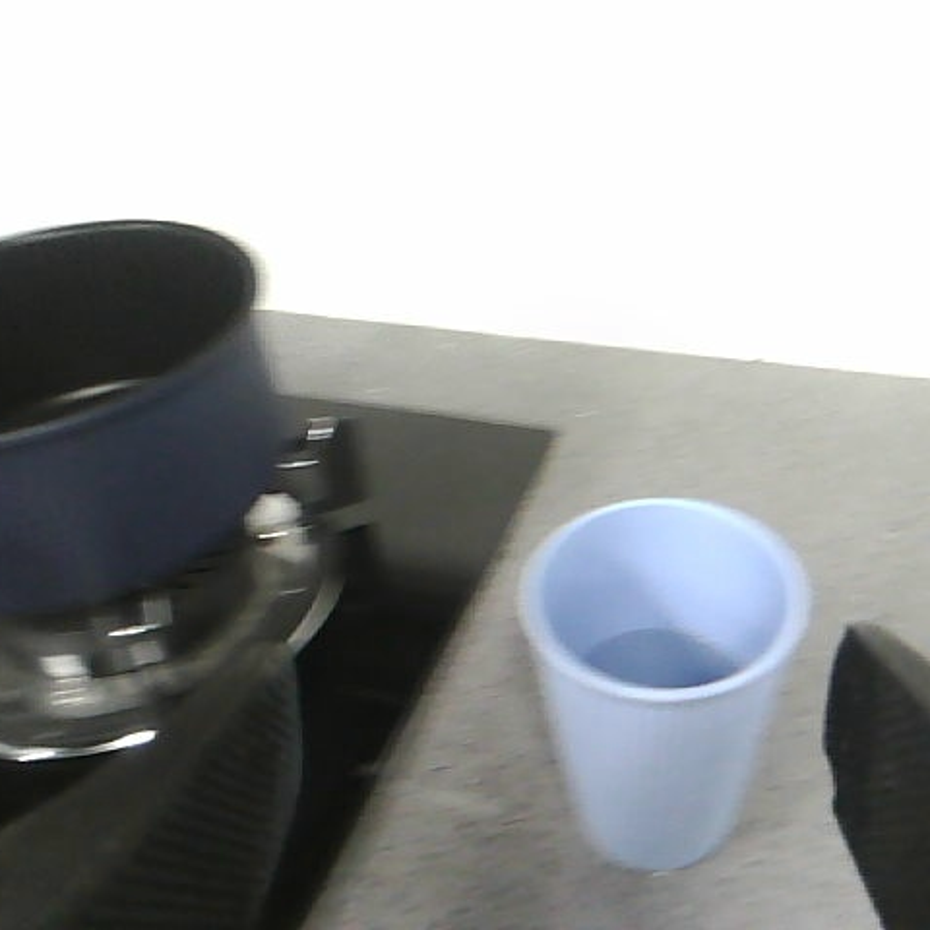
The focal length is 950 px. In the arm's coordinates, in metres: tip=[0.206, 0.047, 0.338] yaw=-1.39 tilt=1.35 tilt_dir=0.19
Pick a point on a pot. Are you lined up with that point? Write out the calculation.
Pot: pixel (97, 465)
Where the gripper would land if it went straight down: below the image
Error right in the image: about -0.158 m
Error up in the image: about 0.183 m
Image right, in the arm's axes = (cos(yaw), sin(yaw)) = (cos(-1.39), sin(-1.39)) = (0.180, -0.984)
Image up, in the arm's axes = (-sin(yaw), cos(yaw)) = (0.984, 0.180)
Move = error right * image right + error up * image up = -0.158 * (0.180, -0.984) + 0.183 * (0.984, 0.180) = (0.152, 0.188) m
New position = tip + move = (0.206, 0.047) + (0.152, 0.188) = (0.358, 0.235) m
Distance to move = sqrt(0.152^2 + 0.188^2) = 0.242 m
Lined up (within 0.02 m)? 0.242 >= 0.02, so no
